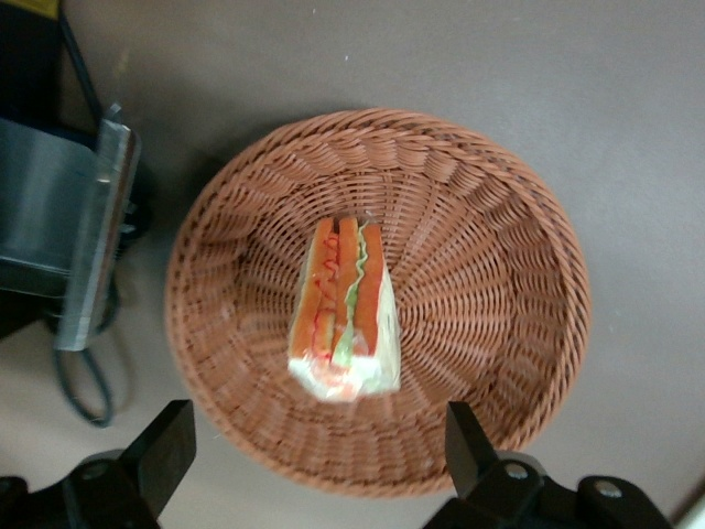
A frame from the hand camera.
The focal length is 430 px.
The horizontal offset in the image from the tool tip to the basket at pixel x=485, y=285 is 11.1 cm to the right.
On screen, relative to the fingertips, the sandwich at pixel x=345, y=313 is higher.
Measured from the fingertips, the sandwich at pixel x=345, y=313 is 7.7 cm away.
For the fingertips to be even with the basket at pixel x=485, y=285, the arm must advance 16.3 cm.
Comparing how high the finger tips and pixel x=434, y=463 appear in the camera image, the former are higher.
